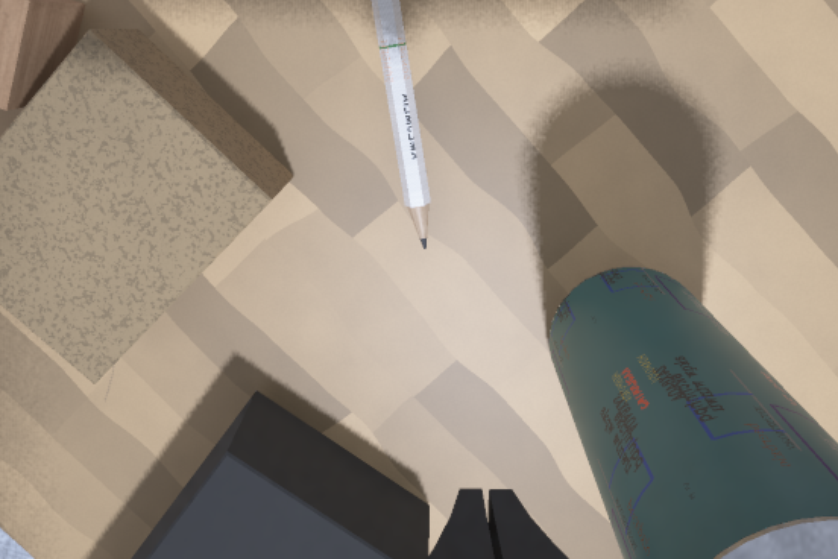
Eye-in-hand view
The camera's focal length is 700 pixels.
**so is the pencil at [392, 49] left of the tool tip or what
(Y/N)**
Y.

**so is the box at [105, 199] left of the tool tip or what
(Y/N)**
Y.

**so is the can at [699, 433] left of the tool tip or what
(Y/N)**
N.

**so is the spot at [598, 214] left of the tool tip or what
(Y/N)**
N.

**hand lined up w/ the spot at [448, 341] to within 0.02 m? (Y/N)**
N.

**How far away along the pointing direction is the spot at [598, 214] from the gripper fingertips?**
Along the tool axis, the spot at [598, 214] sits beyond the tool tip by 14.7 cm.

